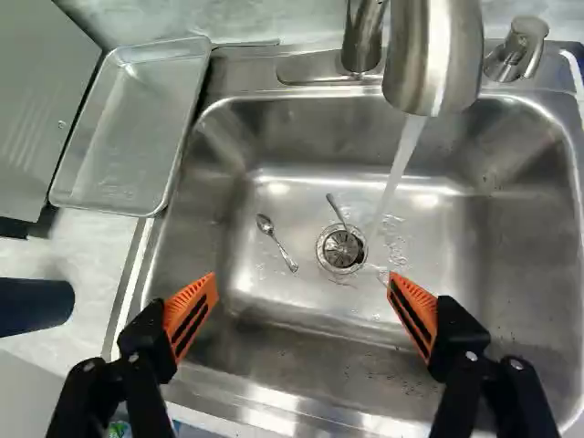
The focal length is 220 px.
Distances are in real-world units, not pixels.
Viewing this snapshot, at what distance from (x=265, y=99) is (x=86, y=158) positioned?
0.343m

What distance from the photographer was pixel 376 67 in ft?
1.035

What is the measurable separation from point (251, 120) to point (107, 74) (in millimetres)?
300

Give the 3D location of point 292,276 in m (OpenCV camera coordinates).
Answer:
(-0.018, 0.111, 0.507)

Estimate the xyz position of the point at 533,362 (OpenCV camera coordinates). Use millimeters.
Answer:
(294, 169, 265)

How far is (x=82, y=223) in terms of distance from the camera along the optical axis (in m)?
0.369

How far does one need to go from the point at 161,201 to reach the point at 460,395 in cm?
37.1

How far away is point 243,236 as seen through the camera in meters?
0.528

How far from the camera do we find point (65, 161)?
0.371 metres

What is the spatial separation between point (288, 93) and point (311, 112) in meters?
0.047

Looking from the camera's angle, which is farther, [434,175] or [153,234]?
[434,175]

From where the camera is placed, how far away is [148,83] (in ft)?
1.337

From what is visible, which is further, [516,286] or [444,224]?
[444,224]

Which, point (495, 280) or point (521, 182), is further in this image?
point (495, 280)

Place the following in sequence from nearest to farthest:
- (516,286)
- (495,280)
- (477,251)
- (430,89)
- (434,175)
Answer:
1. (430,89)
2. (516,286)
3. (495,280)
4. (477,251)
5. (434,175)

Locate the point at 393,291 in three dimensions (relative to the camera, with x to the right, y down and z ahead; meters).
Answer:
(0.073, 0.049, 0.171)

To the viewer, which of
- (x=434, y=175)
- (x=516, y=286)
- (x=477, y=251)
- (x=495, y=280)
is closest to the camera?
(x=516, y=286)

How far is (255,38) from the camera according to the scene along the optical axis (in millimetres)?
383

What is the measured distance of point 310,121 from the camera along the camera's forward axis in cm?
38.8

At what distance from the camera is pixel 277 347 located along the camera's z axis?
0.399 m

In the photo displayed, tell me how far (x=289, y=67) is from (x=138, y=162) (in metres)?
0.299

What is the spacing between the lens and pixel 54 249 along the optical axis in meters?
0.368

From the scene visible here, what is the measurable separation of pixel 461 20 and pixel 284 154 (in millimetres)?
401
